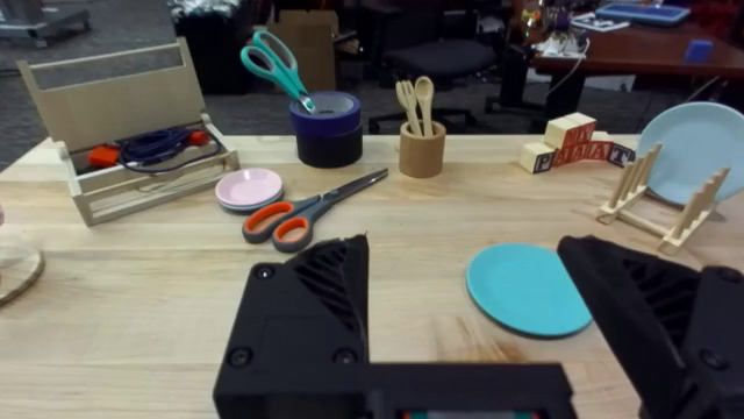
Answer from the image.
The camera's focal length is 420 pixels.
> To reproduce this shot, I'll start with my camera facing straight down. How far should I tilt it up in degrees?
54 deg
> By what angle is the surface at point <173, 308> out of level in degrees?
0 deg
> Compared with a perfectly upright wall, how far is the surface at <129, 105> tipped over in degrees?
2 deg
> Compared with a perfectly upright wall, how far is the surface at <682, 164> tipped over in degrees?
5 deg
